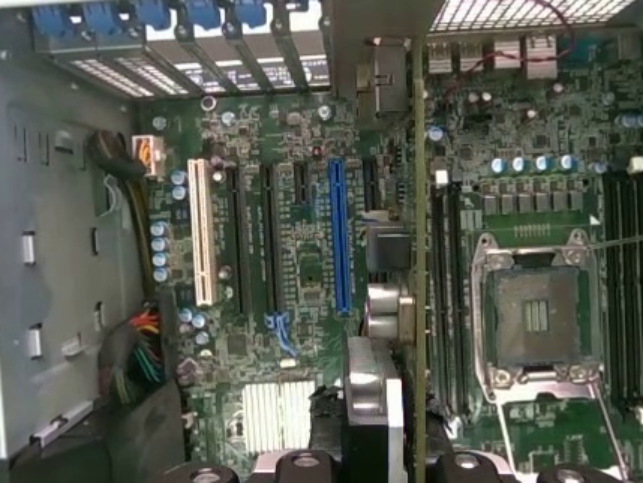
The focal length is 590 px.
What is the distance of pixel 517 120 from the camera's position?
34.9 cm

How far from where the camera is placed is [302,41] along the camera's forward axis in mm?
266

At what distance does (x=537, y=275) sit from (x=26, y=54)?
0.290 meters

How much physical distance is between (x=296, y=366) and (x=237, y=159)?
0.130m

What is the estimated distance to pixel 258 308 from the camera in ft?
1.185

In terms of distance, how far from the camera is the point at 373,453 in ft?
0.364

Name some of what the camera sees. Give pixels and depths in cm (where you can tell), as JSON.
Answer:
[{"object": "gpu", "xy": [417, 245]}, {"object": "CPU socket", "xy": [535, 311], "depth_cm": 35.1}]

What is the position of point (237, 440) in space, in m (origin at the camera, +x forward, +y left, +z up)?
(0.365, 0.051, -0.122)

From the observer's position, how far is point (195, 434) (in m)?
0.367

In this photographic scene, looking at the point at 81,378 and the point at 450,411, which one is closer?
the point at 81,378

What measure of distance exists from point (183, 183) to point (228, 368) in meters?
0.115

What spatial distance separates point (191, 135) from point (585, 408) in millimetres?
292

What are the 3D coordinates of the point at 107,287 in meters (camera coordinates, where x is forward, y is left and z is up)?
(0.319, 0.114, -0.024)

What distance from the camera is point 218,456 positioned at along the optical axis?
0.367 meters

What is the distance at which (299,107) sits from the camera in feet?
1.170

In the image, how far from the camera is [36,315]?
0.249 metres

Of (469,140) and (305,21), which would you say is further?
(469,140)

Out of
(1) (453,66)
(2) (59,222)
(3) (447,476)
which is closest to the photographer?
(3) (447,476)
